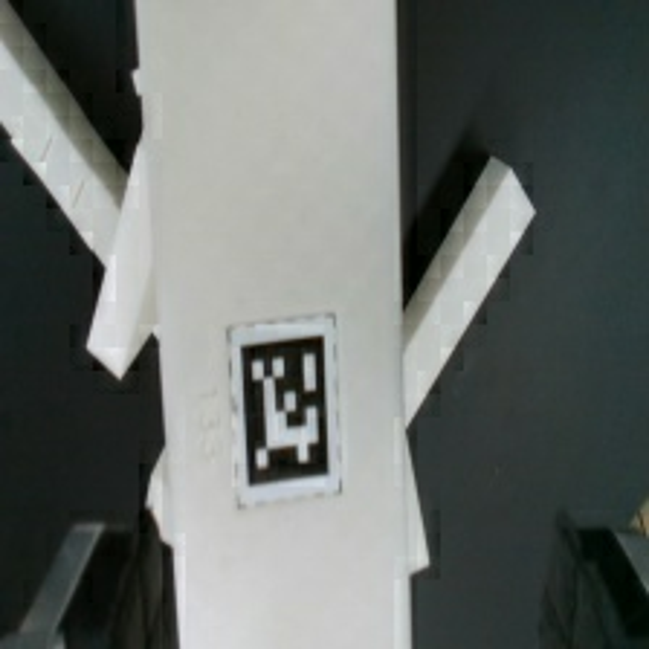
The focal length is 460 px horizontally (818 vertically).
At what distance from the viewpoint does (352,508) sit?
11.3cm

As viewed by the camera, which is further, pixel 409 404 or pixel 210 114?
pixel 409 404

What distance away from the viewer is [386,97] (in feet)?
0.35

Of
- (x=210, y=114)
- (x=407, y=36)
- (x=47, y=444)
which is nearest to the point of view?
(x=210, y=114)

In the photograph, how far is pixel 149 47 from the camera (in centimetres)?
10.0

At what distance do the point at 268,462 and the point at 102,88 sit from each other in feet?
0.70

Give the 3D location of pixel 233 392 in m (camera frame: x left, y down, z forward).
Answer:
(0.023, 0.010, 0.109)

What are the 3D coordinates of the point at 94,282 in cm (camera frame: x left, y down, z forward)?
(14.4, -1.3, 28.3)

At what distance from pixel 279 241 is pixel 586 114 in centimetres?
23.9

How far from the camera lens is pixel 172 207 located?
10.4cm

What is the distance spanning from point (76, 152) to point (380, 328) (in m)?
0.21

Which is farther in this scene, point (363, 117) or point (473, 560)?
point (473, 560)

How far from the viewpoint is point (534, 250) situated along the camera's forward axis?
28.4 centimetres

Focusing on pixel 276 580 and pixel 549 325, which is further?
pixel 549 325

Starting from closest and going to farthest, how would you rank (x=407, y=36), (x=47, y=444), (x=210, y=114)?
(x=210, y=114)
(x=407, y=36)
(x=47, y=444)

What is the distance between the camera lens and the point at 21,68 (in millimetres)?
238

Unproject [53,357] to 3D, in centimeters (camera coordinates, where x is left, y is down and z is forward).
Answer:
(17.4, 1.4, 29.1)

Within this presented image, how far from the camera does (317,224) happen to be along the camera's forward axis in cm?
10.6

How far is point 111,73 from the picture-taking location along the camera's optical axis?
0.26 m

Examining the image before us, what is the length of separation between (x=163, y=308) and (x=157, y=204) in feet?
0.04

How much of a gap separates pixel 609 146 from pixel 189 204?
26.5cm

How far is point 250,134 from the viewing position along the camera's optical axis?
103 millimetres

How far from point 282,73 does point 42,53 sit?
0.725 feet
